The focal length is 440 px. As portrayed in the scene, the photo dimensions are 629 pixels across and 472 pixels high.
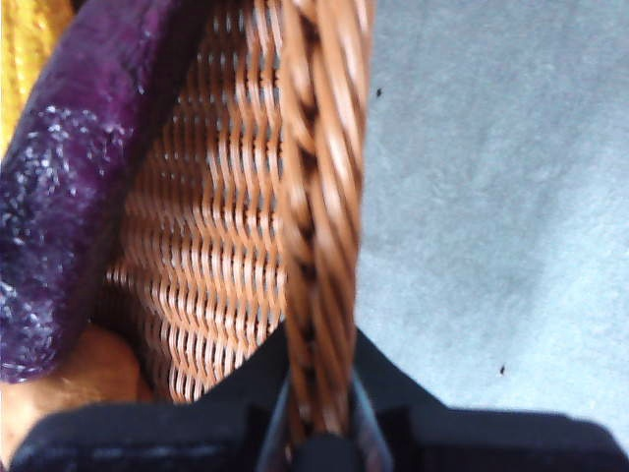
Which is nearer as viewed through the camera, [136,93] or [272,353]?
[272,353]

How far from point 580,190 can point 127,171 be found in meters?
0.20

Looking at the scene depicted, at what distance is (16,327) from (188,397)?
0.07 m

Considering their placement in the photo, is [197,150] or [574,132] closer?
[197,150]

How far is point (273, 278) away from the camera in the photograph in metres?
0.16

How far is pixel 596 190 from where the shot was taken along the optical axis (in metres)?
0.21

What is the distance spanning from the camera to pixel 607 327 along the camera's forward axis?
0.22 meters

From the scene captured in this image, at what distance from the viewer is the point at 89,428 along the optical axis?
0.05 m

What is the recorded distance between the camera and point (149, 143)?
0.447 feet

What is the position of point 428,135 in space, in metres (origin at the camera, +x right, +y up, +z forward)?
(0.053, 0.050, 0.221)

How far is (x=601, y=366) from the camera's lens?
0.23 metres

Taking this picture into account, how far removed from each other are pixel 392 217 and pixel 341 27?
167 mm

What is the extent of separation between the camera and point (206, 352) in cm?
17.8

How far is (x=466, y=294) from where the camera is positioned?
23.7 cm

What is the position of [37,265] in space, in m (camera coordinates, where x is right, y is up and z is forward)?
(-0.082, -0.009, 0.129)

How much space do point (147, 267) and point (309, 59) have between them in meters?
0.14

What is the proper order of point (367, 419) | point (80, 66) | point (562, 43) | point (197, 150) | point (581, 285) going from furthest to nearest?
point (581, 285), point (562, 43), point (197, 150), point (80, 66), point (367, 419)

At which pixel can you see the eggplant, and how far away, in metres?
(69,197), 0.125 metres
